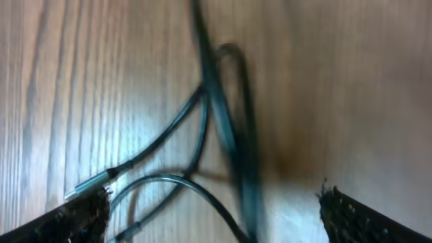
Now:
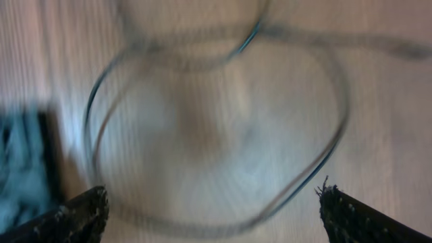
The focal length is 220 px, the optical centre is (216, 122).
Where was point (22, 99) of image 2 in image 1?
out of view
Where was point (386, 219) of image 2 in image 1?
on the gripper
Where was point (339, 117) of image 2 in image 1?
out of view
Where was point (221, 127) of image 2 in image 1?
out of view
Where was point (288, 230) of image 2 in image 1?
out of view
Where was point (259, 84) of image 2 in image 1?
out of view
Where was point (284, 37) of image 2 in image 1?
out of view
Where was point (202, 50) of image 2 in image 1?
out of view
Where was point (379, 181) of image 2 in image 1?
out of view
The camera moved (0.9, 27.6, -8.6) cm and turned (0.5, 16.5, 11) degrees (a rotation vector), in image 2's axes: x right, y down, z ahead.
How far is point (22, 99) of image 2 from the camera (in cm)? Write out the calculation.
Same point in image 1: out of view, so can't triangulate
Depth ≈ 22.2 cm
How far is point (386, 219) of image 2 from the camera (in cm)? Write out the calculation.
Same point in image 1: it moves with the camera, so can't triangulate
Depth ≈ 6.6 cm
